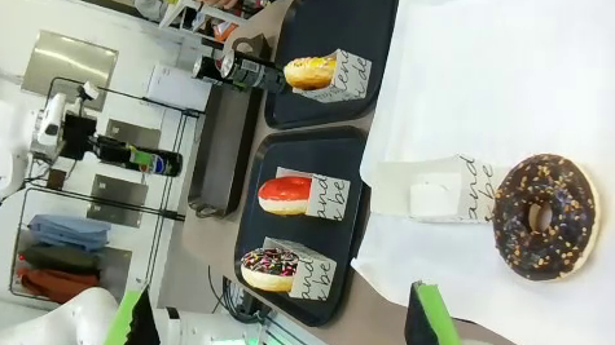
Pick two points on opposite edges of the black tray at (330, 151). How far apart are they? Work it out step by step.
True size ≈ 25.8 cm
Edges: (284, 311), (321, 130)
Apparent size = √((321 − 284)² + (311 − 130)²) = 185 px
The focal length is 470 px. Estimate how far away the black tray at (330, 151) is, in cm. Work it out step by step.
Depth = focal length × true size ÷ apparent size = 470 × 25.8 ÷ 185 = 65.5 cm
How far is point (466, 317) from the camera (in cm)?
35.3
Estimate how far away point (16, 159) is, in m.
0.773
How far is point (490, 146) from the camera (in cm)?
36.9
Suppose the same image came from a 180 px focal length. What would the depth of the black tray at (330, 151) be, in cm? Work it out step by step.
Depth = focal length × true size ÷ apparent size = 180 × 25.8 ÷ 185 = 25.1 cm
